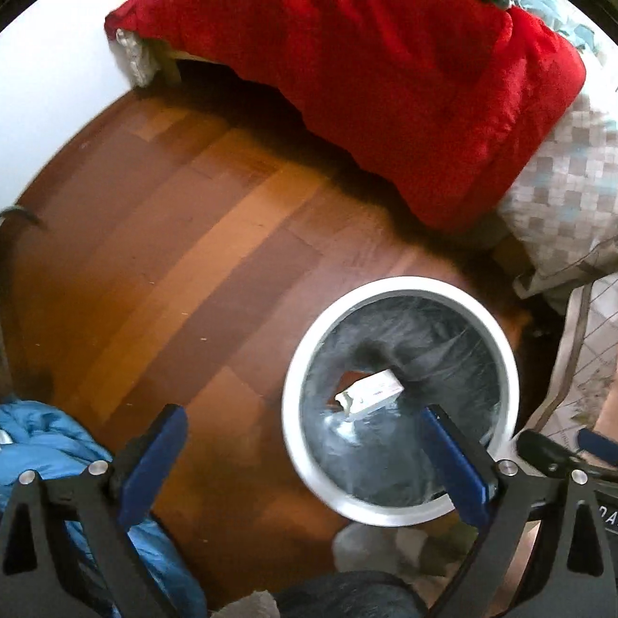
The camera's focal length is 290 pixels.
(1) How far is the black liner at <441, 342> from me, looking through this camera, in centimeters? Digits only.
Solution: 34.0
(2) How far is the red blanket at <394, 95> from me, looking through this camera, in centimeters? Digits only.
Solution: 35.3
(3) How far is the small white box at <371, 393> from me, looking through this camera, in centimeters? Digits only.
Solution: 44.0
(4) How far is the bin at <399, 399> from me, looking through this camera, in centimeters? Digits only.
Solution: 46.5
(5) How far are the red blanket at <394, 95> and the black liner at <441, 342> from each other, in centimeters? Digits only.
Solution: 39.8
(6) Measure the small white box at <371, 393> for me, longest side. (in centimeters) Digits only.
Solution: 10.0
